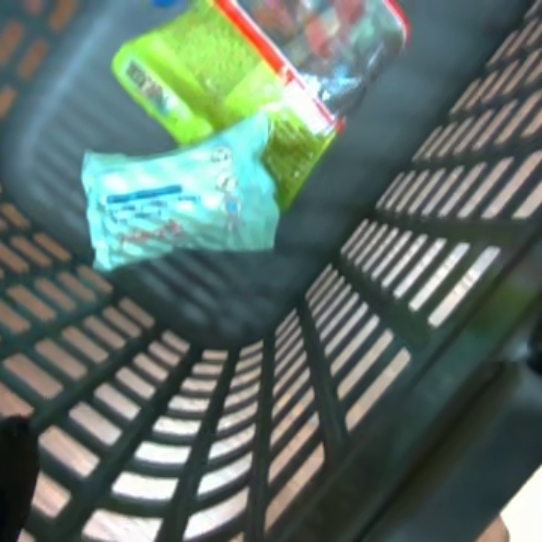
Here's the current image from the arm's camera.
Is the gripper's right side, from the camera's view, the side facing the pale blue-green packet at pixel [181, 204]?
Answer:
no
Shifting the gripper to the camera's left: is that moving closer to the pale blue-green packet at pixel [181, 204]?
Answer:
yes
